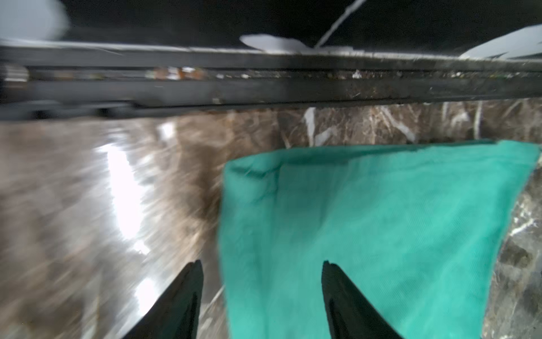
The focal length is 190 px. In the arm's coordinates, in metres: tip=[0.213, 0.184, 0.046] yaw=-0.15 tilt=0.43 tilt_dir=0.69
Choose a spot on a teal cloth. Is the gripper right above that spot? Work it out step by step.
Teal cloth: pixel (398, 212)
Going straight down, the gripper lands at: (253, 239)
Error right in the picture ≈ 0.114 m
Error up in the picture ≈ 0.007 m
Picture right, in the arm's axes = (cos(yaw), sin(yaw)) = (cos(-0.15), sin(-0.15)) = (0.989, -0.149)
Picture up, in the arm's axes = (-sin(yaw), cos(yaw)) = (0.149, 0.989)
Move = error right · picture right + error up · picture up = 0.114 · (0.989, -0.149) + 0.007 · (0.149, 0.989) = (0.114, -0.010) m
New position = tip + move = (0.213, 0.184) + (0.114, -0.010) = (0.327, 0.174) m
Length of the move = √(0.114² + (-0.010)²) = 0.114 m
Lined up (within 0.02 m)? 0.114 ≥ 0.02, so no
